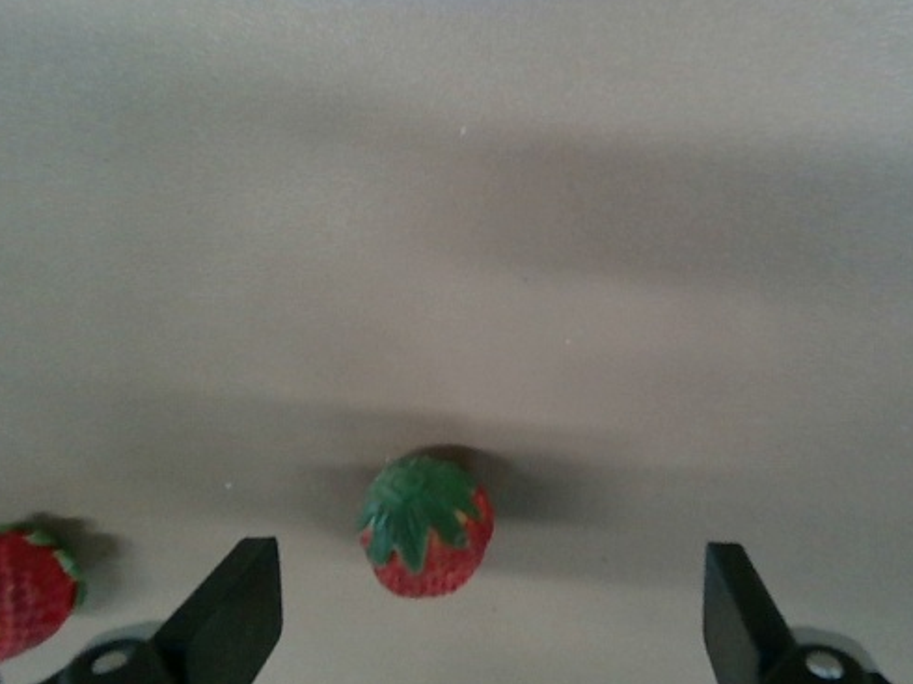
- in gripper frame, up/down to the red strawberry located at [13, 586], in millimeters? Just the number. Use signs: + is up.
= -9
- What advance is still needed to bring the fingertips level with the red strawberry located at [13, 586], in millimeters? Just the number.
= 5
